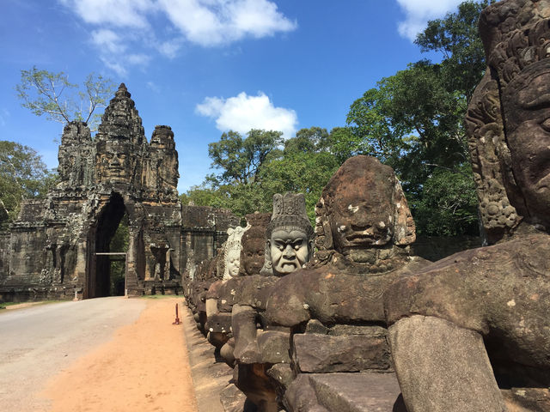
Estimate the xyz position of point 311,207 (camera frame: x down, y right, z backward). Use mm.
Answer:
(65, 1847, -20438)

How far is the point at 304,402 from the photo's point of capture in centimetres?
216

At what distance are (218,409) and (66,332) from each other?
8339 millimetres

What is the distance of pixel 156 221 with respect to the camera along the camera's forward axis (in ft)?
85.8

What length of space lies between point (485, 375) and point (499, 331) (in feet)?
0.64

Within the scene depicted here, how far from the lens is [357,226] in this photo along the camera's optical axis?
2.70m

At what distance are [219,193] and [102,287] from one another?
1800cm

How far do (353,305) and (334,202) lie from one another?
2.42ft

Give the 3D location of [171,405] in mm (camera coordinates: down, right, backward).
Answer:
(2669, -1383, -5398)

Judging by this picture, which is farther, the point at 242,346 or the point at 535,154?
the point at 242,346

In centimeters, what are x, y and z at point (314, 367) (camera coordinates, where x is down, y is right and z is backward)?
(98, 24, -244)

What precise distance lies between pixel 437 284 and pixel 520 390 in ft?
1.72

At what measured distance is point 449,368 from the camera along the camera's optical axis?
4.57 feet

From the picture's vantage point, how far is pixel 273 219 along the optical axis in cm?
488

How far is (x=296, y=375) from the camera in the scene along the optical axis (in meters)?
2.71

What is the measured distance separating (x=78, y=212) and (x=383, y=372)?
27155 millimetres

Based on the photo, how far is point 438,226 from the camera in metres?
16.8

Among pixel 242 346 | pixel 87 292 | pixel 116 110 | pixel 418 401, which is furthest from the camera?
pixel 116 110

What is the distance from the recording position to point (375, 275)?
2645mm

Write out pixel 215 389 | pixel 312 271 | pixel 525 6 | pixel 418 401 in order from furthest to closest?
pixel 215 389
pixel 312 271
pixel 525 6
pixel 418 401

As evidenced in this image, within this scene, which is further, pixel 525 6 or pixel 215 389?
pixel 215 389

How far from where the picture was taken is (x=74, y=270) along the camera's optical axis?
24.4m
